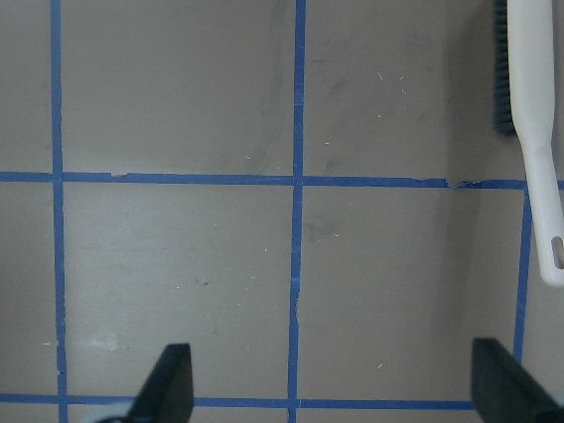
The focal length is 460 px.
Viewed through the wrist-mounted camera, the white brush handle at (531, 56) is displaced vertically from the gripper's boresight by 15 cm up.
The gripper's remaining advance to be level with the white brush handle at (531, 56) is 27 cm.
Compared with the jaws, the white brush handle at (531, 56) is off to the right.
